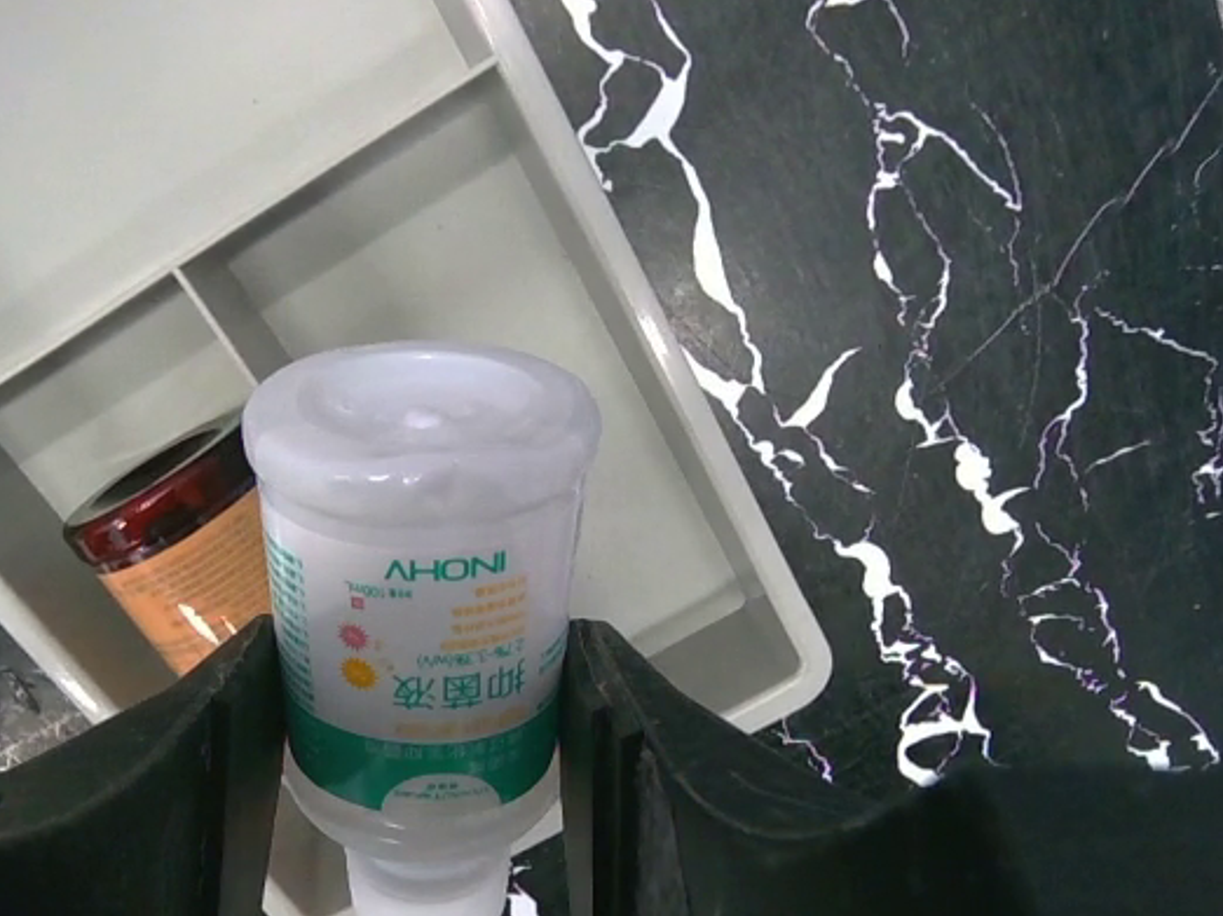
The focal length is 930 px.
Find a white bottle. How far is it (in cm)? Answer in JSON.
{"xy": [418, 465], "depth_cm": 10.8}
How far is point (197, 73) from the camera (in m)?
0.178
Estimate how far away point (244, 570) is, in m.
0.174
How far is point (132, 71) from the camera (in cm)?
17.7
